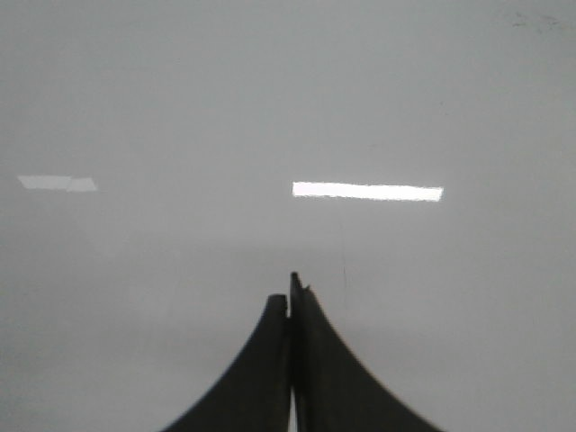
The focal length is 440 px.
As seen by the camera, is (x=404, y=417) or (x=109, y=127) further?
(x=109, y=127)

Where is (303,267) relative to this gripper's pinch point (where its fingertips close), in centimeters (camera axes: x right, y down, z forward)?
(1.1, 1.4, 20.8)

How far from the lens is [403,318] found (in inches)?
12.57

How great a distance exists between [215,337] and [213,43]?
221 mm

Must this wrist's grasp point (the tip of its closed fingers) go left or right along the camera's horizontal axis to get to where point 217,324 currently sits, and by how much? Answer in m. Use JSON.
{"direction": "left", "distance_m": 0.054}

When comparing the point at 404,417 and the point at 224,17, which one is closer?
the point at 404,417

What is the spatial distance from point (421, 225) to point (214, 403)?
27.0 cm

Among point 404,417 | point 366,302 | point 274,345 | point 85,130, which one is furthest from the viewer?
point 85,130

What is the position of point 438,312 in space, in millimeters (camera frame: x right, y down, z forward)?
(109, 76, 317)

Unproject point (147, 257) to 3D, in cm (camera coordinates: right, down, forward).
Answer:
(-10.5, 4.0, 33.8)

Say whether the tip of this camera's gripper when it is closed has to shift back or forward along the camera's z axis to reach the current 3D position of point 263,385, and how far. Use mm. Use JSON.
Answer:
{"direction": "back", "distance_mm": 43}

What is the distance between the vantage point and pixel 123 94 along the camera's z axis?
1.112 ft

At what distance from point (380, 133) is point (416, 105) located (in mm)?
32

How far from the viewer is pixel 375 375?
32.1cm

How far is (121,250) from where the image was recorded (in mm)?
340

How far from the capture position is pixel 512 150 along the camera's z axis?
313mm

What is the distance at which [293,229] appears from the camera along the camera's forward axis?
0.325 meters

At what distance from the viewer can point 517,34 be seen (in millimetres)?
318

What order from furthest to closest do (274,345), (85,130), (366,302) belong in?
(85,130)
(366,302)
(274,345)

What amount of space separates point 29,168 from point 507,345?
1.244ft

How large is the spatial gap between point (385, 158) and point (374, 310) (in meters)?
0.110

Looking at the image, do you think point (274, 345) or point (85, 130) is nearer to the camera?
point (274, 345)

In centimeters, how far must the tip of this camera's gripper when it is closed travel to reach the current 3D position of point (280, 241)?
21.0

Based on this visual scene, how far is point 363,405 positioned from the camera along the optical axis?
0.067 meters

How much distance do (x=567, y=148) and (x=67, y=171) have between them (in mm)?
365

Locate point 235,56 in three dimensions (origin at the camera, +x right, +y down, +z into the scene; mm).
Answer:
(-37, -111, 332)

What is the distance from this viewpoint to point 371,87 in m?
0.323
